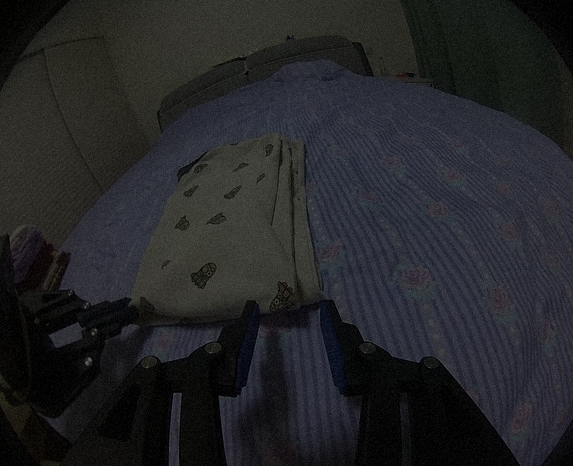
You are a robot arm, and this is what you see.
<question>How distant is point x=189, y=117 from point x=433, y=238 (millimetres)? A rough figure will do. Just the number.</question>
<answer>1663</answer>
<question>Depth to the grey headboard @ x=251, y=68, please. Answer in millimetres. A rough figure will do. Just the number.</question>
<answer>1325</answer>
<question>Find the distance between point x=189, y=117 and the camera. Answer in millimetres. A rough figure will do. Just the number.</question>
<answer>1264</answer>
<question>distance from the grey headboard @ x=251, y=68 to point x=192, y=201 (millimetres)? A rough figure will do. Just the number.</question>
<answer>1769</answer>
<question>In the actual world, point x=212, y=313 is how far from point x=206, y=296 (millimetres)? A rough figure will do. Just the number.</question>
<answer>12</answer>
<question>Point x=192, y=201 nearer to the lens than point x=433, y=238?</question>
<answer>No</answer>
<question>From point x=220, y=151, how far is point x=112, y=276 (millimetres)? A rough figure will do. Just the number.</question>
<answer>232</answer>
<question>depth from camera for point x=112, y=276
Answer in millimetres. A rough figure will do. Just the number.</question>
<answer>228</answer>
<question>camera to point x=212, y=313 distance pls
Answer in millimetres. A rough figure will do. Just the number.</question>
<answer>141</answer>
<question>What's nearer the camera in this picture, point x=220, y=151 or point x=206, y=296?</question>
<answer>point x=206, y=296</answer>
